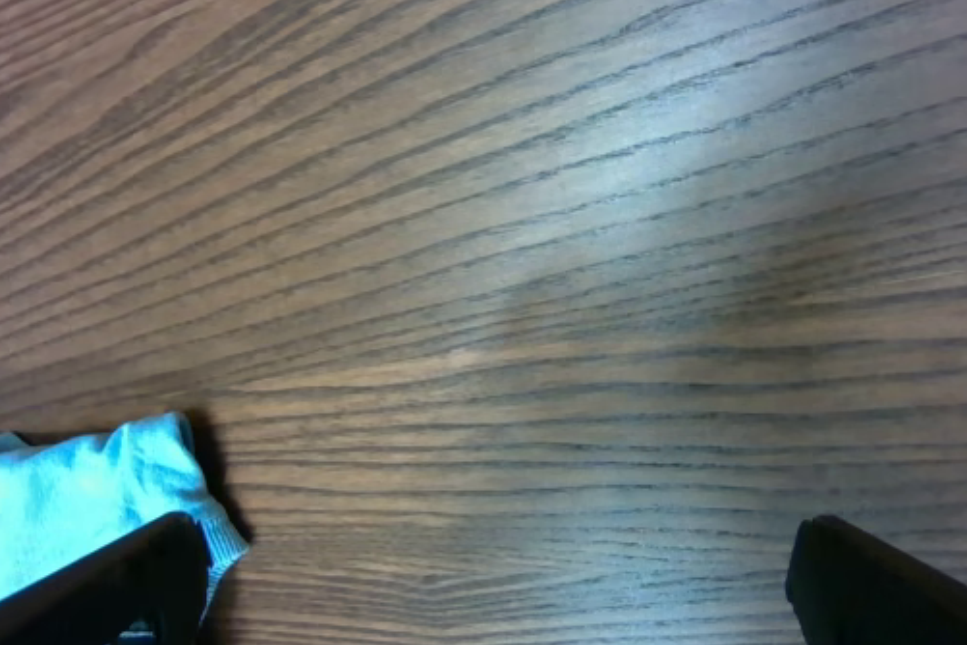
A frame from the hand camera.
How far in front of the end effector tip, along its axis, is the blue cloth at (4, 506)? The blue cloth at (4, 506) is 9.1 centimetres ahead.
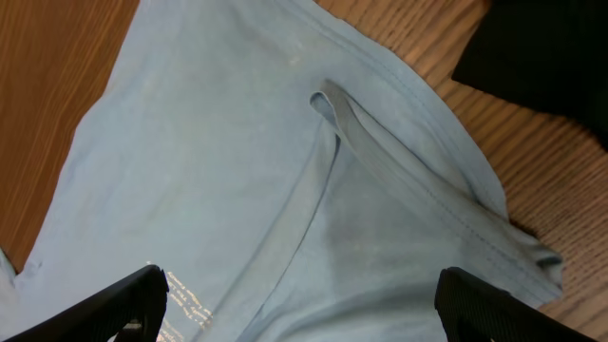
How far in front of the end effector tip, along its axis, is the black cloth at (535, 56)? The black cloth at (535, 56) is 9.4 centimetres ahead.
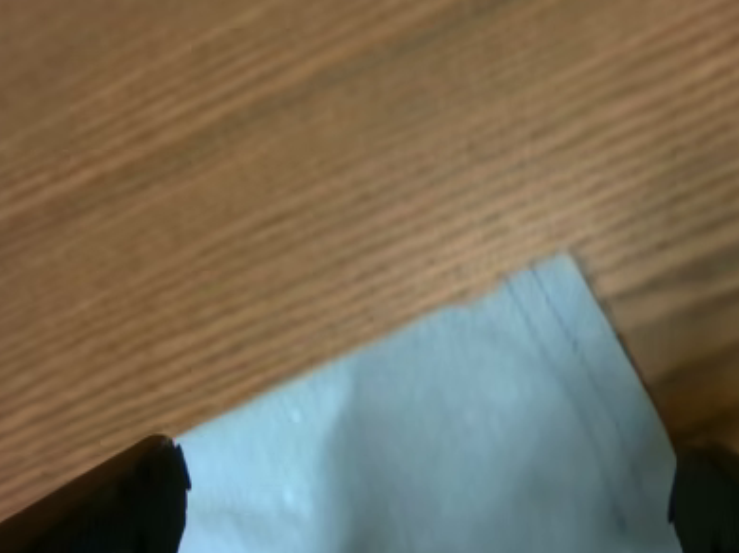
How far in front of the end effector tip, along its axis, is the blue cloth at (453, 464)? The blue cloth at (453, 464) is 3.4 centimetres ahead.
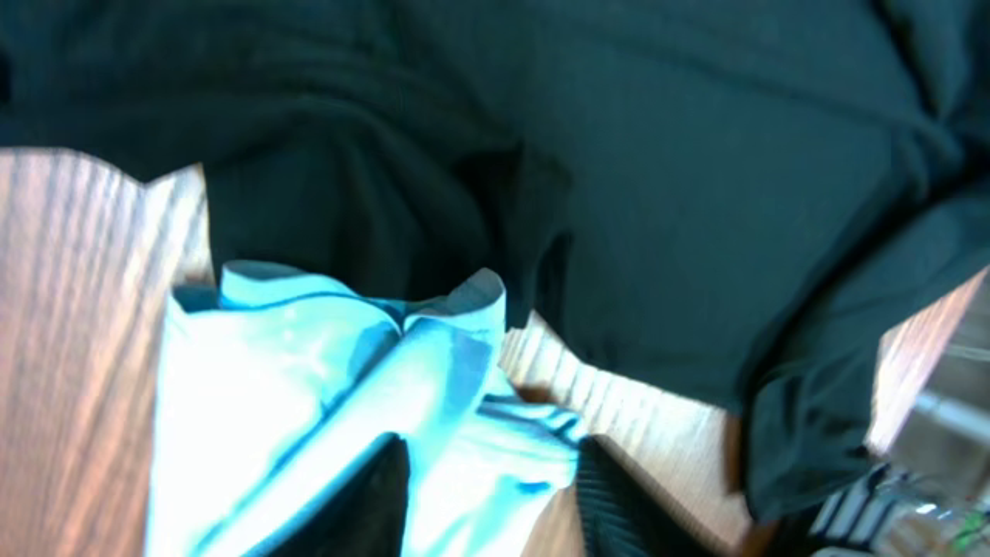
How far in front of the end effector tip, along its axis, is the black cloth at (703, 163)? The black cloth at (703, 163) is 16.1 centimetres ahead.
